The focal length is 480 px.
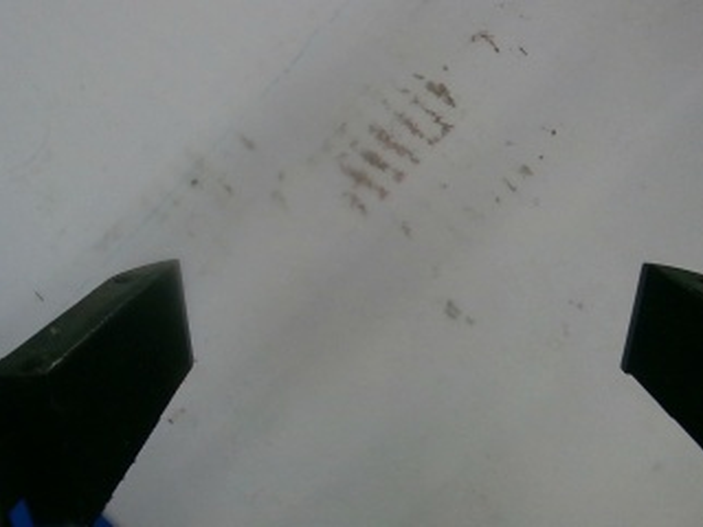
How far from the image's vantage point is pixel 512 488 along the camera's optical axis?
22.7 centimetres

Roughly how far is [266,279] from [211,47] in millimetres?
117

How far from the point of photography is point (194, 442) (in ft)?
0.758

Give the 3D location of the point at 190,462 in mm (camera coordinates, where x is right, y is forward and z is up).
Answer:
(-78, 231, -96)

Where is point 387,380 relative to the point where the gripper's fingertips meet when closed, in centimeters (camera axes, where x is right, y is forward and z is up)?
(0.6, 11.5, -4.9)

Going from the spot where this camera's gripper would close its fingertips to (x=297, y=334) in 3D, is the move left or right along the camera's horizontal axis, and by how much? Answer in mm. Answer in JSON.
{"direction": "left", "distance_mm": 37}

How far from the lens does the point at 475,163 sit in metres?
0.228

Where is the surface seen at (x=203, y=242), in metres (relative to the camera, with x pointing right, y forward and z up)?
(-0.072, 0.232, 0.010)

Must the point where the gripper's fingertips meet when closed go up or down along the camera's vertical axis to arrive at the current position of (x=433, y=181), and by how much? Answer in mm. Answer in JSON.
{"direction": "up", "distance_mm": 47}

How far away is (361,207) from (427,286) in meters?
0.049

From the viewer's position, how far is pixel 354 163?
0.753 ft

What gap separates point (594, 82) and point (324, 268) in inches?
6.21

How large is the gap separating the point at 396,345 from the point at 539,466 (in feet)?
0.295

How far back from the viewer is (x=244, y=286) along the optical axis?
0.758 ft

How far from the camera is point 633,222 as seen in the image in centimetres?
22.5

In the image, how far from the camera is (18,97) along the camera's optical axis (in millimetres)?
235

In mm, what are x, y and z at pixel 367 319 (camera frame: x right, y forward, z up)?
(8, 229, -27)

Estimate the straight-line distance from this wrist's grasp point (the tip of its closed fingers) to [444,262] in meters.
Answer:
0.120

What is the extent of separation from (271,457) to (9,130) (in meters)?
0.205

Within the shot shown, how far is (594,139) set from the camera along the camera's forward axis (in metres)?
0.226

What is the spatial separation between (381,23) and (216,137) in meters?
0.097

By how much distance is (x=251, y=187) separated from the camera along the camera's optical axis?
9.10 inches
